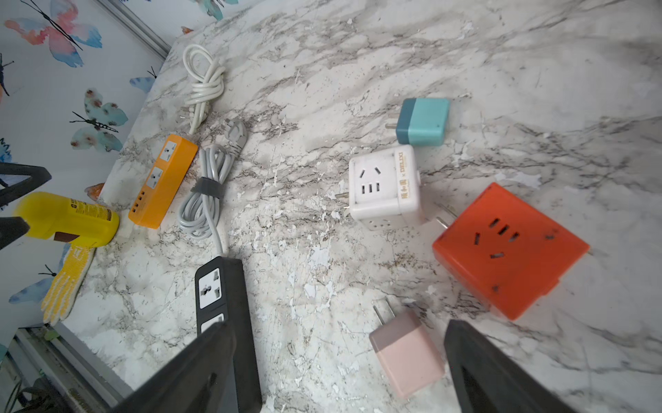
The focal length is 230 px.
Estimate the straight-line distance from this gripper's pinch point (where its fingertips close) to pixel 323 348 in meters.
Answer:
0.156

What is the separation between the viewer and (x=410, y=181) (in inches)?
7.22

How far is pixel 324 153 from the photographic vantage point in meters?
0.305

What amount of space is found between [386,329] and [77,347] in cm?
56.9

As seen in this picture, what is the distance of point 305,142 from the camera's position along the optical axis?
1.068 feet

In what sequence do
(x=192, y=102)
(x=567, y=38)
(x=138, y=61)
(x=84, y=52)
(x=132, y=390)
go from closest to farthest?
1. (x=567, y=38)
2. (x=132, y=390)
3. (x=192, y=102)
4. (x=84, y=52)
5. (x=138, y=61)

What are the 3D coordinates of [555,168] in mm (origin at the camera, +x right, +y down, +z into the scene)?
(187, -29, 194)

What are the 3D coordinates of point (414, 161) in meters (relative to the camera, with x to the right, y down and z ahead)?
(0.067, -0.033, 0.189)

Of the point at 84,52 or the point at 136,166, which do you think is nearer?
the point at 136,166

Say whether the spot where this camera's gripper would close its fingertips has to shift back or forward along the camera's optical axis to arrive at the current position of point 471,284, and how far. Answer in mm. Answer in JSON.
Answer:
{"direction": "forward", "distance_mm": 51}

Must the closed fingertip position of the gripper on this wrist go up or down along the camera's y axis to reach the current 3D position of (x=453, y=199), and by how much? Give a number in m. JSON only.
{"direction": "up", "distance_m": 0.055}

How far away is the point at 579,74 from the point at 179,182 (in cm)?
54.7

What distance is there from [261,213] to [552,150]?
31.5 cm

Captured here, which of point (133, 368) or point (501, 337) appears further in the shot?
point (133, 368)

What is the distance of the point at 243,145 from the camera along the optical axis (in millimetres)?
378

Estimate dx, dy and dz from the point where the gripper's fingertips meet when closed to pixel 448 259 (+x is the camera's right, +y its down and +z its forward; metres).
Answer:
(0.076, -0.017, 0.059)

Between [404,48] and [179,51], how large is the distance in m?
0.647

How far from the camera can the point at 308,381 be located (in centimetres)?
22.4

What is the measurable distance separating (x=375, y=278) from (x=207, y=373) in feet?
0.564

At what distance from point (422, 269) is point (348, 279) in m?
0.073

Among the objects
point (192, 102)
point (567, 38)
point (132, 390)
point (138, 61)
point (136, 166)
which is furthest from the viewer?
point (138, 61)

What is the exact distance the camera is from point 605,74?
0.655ft

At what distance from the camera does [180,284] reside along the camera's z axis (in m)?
0.342

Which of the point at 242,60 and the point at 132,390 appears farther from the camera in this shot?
the point at 242,60

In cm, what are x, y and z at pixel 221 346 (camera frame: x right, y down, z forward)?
(-4.2, 5.0, 8.8)

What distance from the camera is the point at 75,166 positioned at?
1.886 ft

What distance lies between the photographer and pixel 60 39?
1.749 feet
